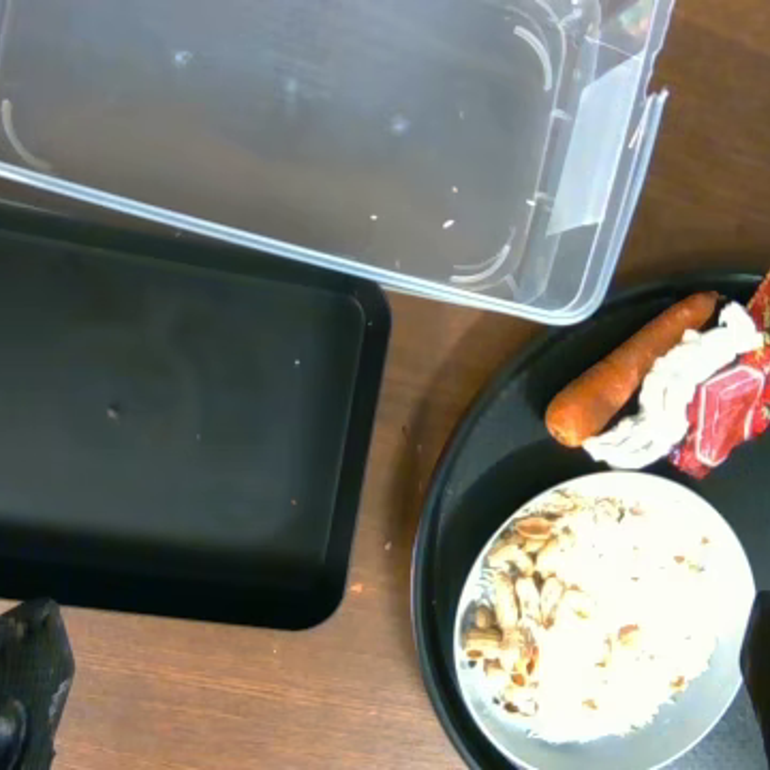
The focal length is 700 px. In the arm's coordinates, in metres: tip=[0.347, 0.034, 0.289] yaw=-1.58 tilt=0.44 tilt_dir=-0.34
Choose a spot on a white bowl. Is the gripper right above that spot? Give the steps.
White bowl: at (702, 704)
Spot straight below the gripper: (331, 422)
Error right in the picture ≈ 0.227 m
Error up in the picture ≈ -0.175 m
Picture right, in the arm's axes = (cos(yaw), sin(yaw)) = (cos(-1.58), sin(-1.58)) = (-0.009, -1.000)
Picture up, in the arm's axes = (-sin(yaw), cos(yaw)) = (1.000, -0.009)
Move = error right × picture right + error up × picture up = 0.227 × (-0.009, -1.000) + (-0.175) × (1.000, -0.009) = (-0.177, -0.225) m
Target = tip + move = (0.347, 0.034) + (-0.177, -0.225) = (0.170, -0.191) m
Distance to move = √((-0.177)² + (-0.225)²) = 0.286 m
Lined up (within 0.02 m)? 0.286 ≥ 0.02, so no
